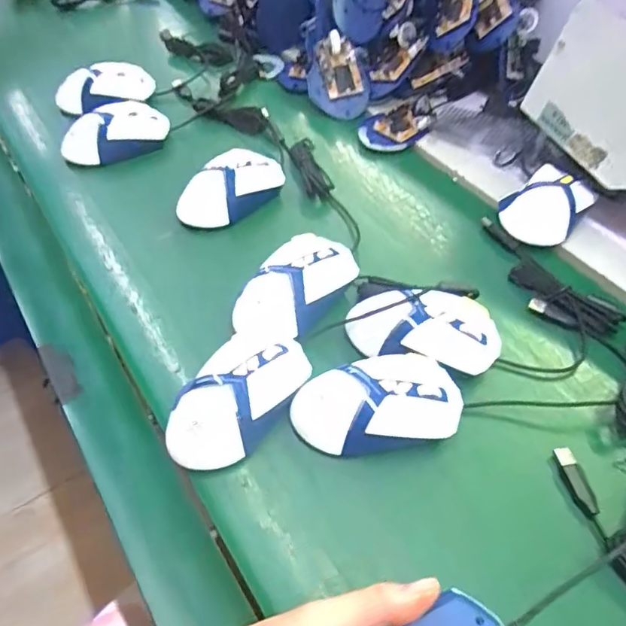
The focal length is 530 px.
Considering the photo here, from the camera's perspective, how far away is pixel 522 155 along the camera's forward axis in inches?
25.29

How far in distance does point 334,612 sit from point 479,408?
0.209 m

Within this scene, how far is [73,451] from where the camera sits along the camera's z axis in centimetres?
118.7

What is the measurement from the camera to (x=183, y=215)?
0.548m

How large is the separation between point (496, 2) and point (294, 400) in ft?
2.139

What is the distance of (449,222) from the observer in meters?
0.567

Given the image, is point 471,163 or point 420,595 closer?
point 420,595

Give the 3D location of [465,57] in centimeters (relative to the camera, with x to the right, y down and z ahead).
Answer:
(21.0, -35.2, 72.5)

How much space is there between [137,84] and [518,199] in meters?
0.531

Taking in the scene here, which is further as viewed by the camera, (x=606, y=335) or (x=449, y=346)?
(x=606, y=335)

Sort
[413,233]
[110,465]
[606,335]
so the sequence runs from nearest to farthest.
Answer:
[110,465] → [606,335] → [413,233]

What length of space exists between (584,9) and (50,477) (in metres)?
1.253

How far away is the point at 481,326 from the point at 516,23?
0.503 meters

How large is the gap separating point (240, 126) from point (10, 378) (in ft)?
3.250

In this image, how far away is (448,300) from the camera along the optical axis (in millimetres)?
437

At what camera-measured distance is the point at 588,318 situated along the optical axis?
1.537 feet

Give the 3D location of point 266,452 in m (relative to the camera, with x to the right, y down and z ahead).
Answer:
(-0.033, 0.100, 0.377)

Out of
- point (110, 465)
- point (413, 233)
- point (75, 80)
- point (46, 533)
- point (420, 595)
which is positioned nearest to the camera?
point (420, 595)

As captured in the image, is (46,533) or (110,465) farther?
(46,533)

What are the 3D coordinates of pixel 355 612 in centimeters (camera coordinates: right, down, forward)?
(2.0, 13.9, 24.4)

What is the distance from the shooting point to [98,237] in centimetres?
54.1

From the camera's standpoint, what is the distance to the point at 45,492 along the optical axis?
1149 mm

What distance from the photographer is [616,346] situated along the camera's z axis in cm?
45.8
